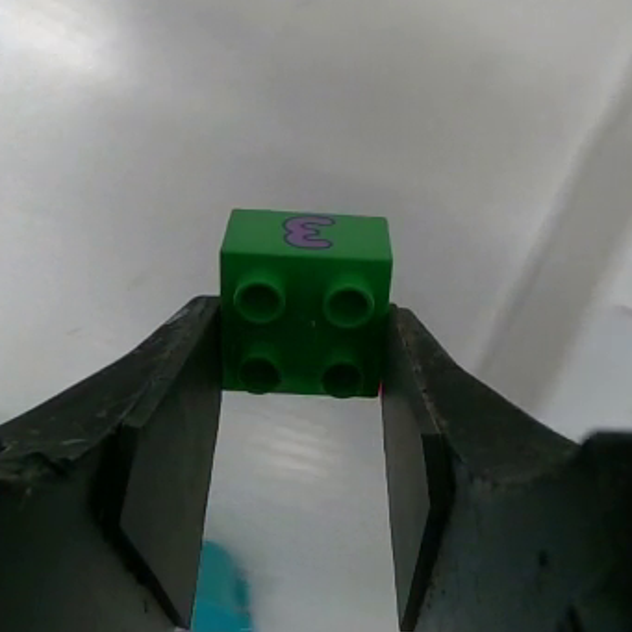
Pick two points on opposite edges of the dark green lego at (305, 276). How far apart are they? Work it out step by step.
Actual span ≈ 3.6 cm
Edge pixels: (300, 392), (308, 214)
Apparent span = √((308 − 300)² + (392 − 214)²) = 178 px
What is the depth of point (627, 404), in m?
0.30
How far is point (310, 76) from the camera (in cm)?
24.3
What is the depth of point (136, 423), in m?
0.08
